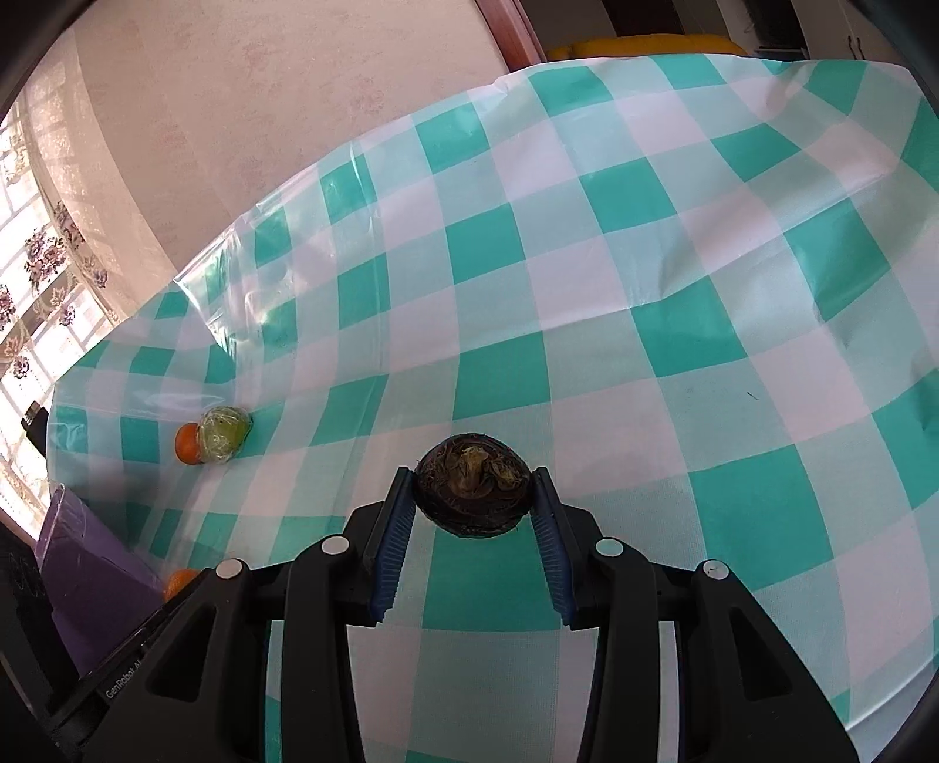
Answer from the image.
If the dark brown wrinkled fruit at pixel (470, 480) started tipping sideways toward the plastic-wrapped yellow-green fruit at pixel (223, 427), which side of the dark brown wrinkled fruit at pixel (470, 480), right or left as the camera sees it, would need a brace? Left.
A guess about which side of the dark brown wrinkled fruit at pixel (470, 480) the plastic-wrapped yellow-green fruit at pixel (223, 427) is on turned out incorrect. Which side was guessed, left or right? Right.
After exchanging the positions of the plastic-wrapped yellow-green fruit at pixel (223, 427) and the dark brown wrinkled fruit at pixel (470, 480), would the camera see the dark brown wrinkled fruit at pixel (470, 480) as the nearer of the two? No.
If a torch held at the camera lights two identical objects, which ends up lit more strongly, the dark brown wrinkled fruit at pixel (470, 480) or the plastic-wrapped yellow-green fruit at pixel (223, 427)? The dark brown wrinkled fruit.
